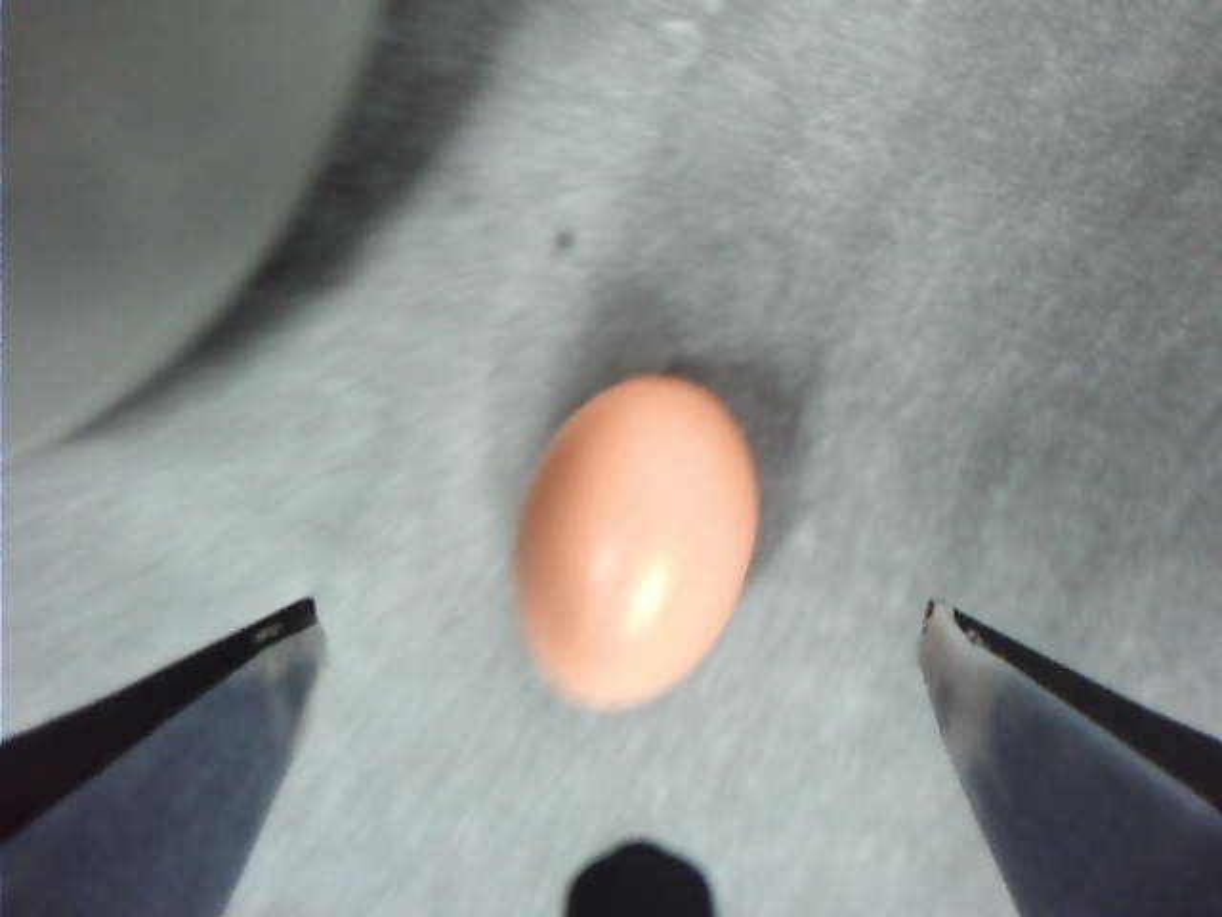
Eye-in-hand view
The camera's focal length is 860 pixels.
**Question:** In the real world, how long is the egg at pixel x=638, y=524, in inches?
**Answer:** 2.4 inches

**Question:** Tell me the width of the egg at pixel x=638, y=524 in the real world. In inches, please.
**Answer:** 1.6 inches

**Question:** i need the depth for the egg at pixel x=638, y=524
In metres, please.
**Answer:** 0.146 metres

